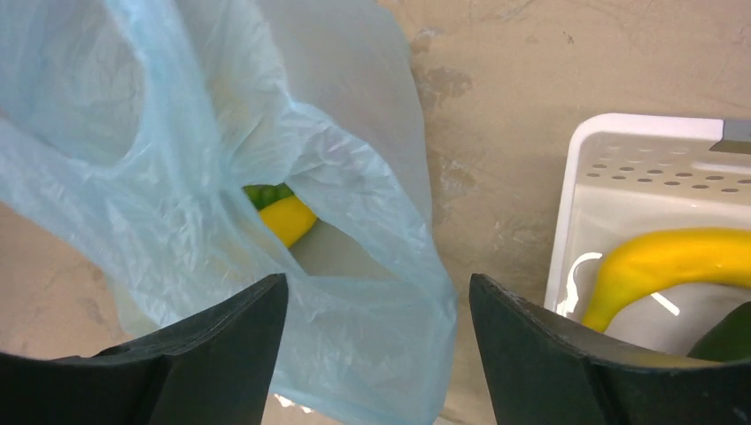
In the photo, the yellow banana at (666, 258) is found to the right of the gripper.
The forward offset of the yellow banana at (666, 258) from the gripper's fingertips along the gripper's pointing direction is 47 mm.
